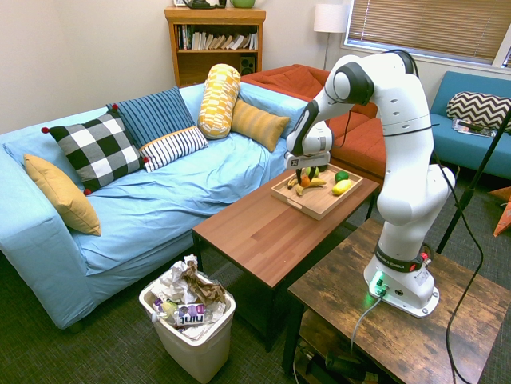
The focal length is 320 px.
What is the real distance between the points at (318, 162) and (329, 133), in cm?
21.3
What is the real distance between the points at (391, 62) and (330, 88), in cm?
20.5
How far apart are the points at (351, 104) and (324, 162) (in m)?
0.42
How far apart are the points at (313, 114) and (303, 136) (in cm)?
9.9
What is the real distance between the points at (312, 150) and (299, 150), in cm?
5.4
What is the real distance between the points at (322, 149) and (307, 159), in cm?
17.0
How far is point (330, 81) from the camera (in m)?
0.96
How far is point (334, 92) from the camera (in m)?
0.95
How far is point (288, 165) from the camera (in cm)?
133.6
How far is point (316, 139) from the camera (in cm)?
115.6
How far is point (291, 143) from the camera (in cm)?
115.9
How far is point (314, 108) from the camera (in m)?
1.02
